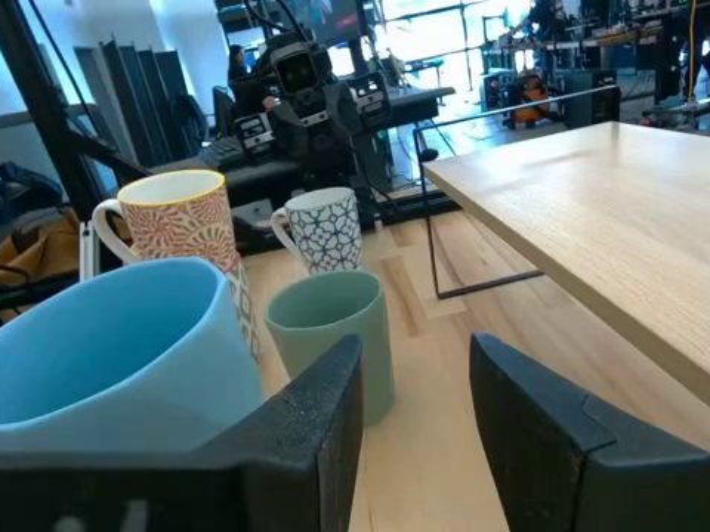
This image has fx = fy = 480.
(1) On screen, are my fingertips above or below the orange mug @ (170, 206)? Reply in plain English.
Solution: The fingertips appear below the orange mug @ (170, 206) in the image.
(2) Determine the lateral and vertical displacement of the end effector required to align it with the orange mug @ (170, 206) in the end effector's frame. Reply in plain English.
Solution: In the gripper's frame, pointing the fingers straight at the orange mug @ (170, 206) calls for a shift of 167 mm left and 28 mm down.
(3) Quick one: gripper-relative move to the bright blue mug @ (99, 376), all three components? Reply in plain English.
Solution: Should be 120 mm left, 51 mm down and 66 mm forward.
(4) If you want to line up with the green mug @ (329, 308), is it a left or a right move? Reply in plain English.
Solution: I'm going with left.
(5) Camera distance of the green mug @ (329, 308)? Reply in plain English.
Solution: About 397 mm from the camera.
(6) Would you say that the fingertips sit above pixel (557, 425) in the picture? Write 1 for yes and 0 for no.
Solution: 1.
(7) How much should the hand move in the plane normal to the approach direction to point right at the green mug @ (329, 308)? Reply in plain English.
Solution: To center the green mug @ (329, 308) on the tool axis, the gripper moves 49 mm left and 115 mm down.
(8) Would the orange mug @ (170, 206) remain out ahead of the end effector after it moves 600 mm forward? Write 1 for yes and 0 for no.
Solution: 0
